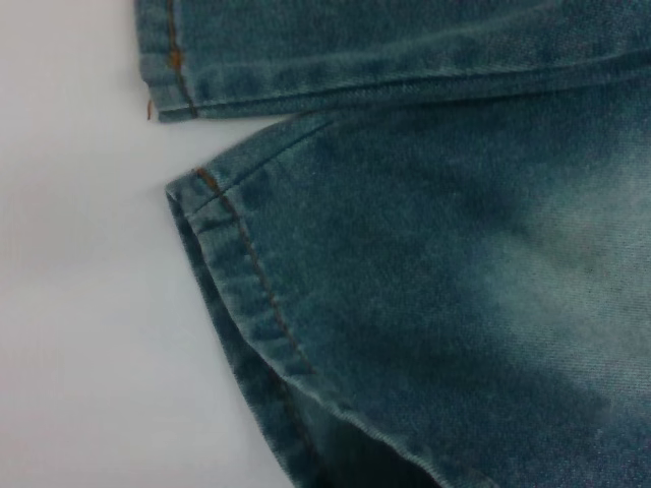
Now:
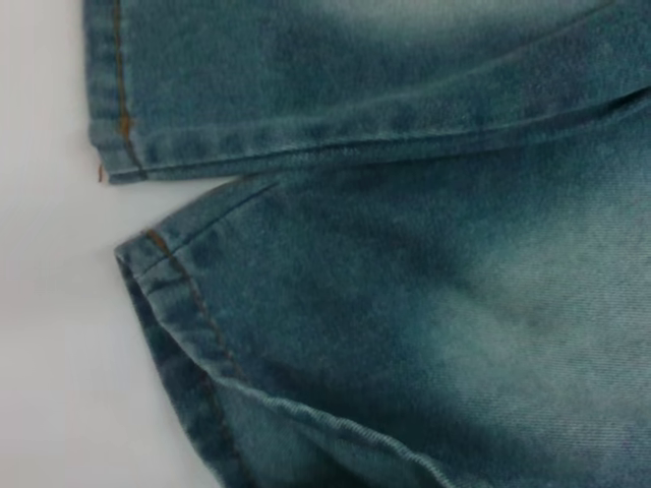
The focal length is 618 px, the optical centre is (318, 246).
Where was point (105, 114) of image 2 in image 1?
[154, 49]
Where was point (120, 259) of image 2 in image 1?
[171, 198]
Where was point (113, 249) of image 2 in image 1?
[164, 187]
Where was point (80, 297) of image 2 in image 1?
[130, 235]
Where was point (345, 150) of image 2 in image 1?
[404, 88]
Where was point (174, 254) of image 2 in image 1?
[224, 194]
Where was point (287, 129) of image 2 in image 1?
[343, 65]
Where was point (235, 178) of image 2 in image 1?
[287, 117]
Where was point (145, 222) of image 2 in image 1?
[195, 161]
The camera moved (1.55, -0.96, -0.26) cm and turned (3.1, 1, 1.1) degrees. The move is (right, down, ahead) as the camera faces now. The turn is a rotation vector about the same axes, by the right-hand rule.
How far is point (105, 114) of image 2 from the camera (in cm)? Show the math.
In image 1: (154, 49)
Lens distortion: small
With the camera's turn undone = (154, 49) rotated by (-3.1, -1, -1.1) degrees = (142, 88)
Disparity in x = 142 - 105 = 37 px
Pixels from centre = 142 - 318 = -176 px
Depth = (focal length * move right - pixels from centre * move ahead) / disparity = (618 * 1.55 - (-176) * (-0.26)) / 37 = (957.9 - 45.76) / 37 = 912.14 / 37 = 24.7 cm
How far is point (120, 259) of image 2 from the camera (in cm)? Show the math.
In image 1: (171, 198)
Lens distortion: small
With the camera's turn undone = (171, 198) rotated by (-3.1, -1, -1.1) degrees = (159, 234)
Disparity in x = 159 - 120 = 39 px
Pixels from centre = 159 - 318 = -159 px
Depth = (focal length * move right - pixels from centre * move ahead) / disparity = (618 * 1.55 - (-159) * (-0.26)) / 39 = (957.9 - 41.34) / 39 = 916.56 / 39 = 23.5 cm
